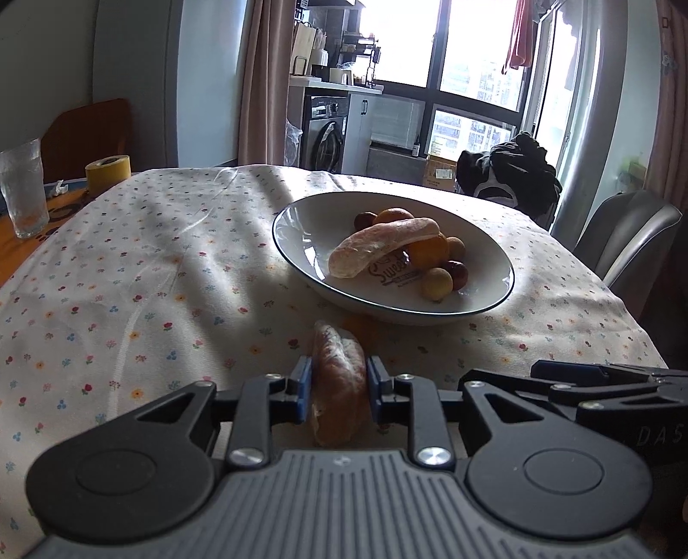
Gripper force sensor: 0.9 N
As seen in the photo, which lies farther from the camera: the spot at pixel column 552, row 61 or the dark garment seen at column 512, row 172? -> the spot at pixel column 552, row 61
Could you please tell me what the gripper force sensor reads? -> It reads 0.9 N.
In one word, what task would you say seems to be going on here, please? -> Sorting
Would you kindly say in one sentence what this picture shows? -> The picture shows a gripper holding a pale pinkish piece of food near a bowl of round, fruit-like items on a cloth-covered table.
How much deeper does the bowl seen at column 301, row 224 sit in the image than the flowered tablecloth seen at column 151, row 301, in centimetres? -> 7.3 cm
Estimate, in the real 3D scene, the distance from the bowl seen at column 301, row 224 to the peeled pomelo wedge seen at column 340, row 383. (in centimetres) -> 19.1 cm
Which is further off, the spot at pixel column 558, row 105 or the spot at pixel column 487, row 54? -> the spot at pixel column 487, row 54
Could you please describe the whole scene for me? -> A black gripper holds a pale pinkish, elongated piece of what looks like peeled fruit above a table with a flowered cloth. Just beyond it is a white, dark-rimmed bowl holding a similar piece and several round, fruit-like items. In the background there are curtains, large windows, a front-loading washing machine and a chair with dark fabric nearby.
